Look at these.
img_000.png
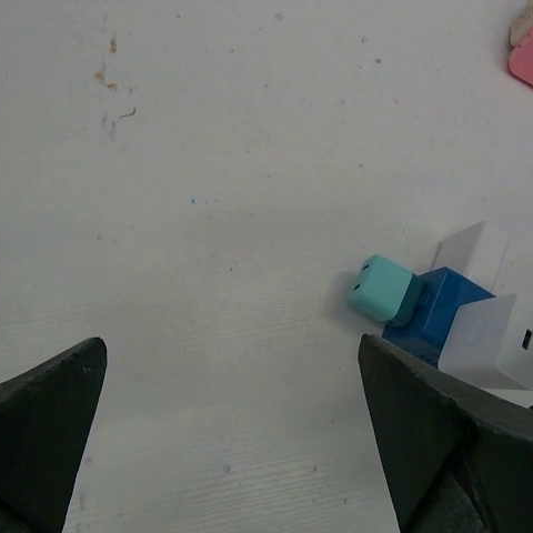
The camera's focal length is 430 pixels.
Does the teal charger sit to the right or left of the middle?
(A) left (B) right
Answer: (B)
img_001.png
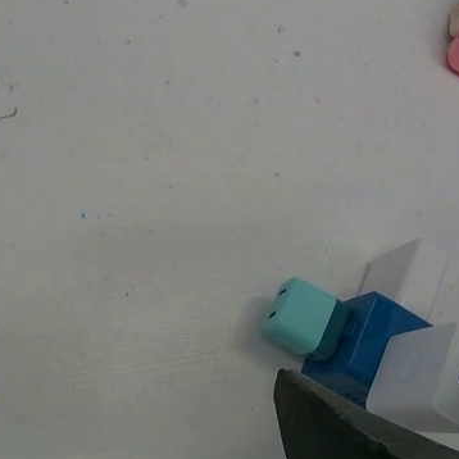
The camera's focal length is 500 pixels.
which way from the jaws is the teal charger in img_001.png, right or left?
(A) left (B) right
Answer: (B)
